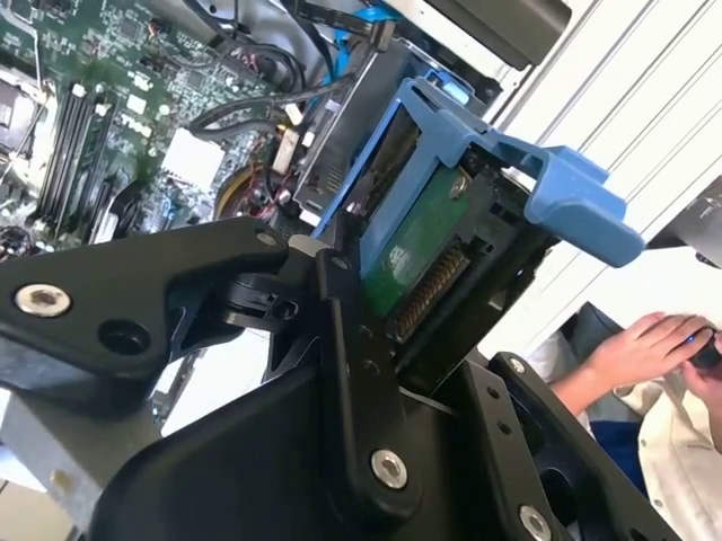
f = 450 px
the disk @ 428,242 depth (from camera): 0.107 m
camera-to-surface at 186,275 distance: 0.087 m
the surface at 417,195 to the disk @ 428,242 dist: 0.021 m
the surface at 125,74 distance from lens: 0.372 m
